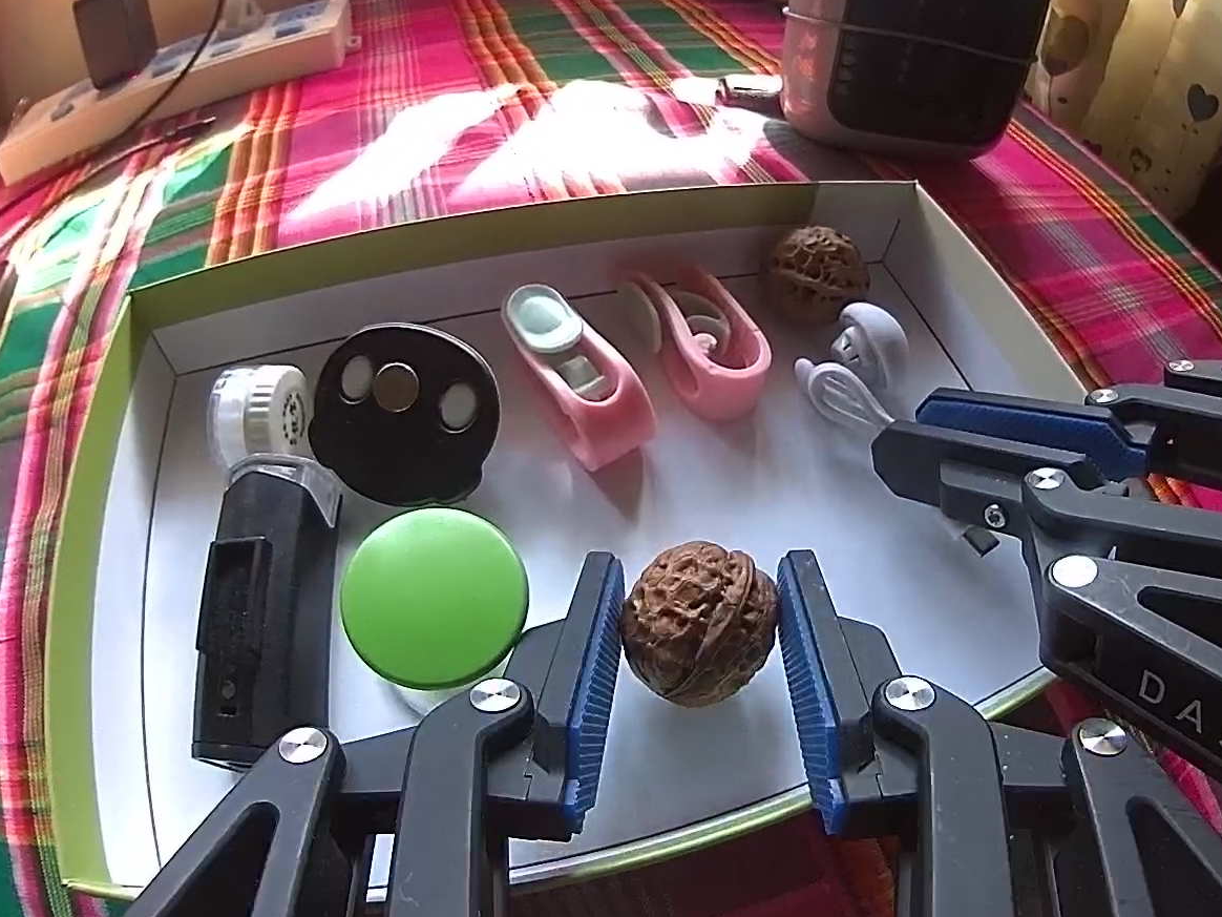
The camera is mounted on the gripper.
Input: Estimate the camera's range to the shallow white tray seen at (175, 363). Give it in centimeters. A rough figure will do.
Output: About 14 centimeters
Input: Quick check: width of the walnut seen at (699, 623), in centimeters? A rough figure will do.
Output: About 3 centimeters
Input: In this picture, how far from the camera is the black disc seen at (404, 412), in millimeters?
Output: About 133 millimeters
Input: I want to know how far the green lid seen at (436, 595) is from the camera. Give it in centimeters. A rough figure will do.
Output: About 10 centimeters
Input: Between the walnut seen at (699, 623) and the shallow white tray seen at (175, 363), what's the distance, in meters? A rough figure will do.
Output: About 0.17 meters
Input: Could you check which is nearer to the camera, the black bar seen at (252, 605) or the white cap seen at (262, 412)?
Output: The black bar
